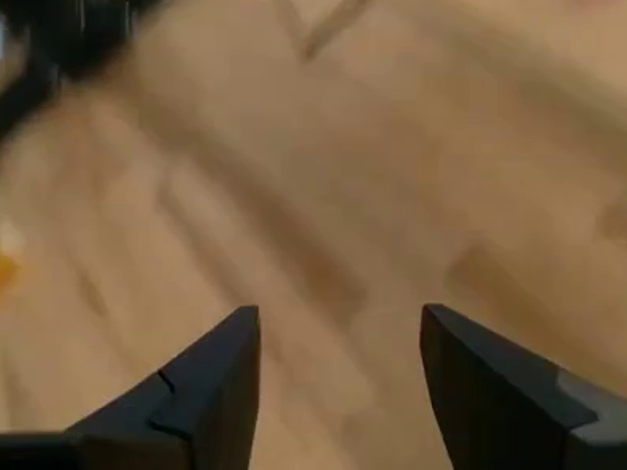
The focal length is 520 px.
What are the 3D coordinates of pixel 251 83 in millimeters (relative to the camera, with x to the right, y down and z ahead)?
(-60, -147, 499)

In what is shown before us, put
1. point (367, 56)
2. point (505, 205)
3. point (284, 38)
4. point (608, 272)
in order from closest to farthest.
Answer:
1. point (608, 272)
2. point (505, 205)
3. point (367, 56)
4. point (284, 38)

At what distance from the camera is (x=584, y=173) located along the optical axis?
0.359m

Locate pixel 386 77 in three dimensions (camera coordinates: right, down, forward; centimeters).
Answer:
(6.3, -13.8, 45.0)

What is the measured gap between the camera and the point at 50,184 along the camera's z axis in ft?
1.745

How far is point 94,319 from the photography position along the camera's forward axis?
1.433 feet

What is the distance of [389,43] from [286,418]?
0.331 metres

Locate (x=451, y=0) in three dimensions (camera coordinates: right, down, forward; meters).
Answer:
(0.124, -0.211, 0.464)

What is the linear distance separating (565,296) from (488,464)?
0.284 m

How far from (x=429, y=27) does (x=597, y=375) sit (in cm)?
31.4

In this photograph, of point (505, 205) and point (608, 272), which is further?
point (505, 205)

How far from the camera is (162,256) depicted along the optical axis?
0.443m

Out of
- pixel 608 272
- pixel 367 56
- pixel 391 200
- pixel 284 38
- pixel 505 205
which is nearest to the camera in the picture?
pixel 608 272

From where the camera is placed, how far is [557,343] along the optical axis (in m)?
0.319

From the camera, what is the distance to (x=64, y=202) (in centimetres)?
51.3

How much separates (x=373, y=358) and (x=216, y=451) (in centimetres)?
29.1

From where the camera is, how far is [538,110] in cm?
39.1

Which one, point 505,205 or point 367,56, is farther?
point 367,56

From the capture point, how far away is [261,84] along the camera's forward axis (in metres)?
0.494

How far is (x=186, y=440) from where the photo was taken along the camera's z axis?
57 millimetres

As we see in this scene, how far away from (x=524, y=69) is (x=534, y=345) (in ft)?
0.722

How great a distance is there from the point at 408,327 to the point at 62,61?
486mm

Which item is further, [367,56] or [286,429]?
[367,56]
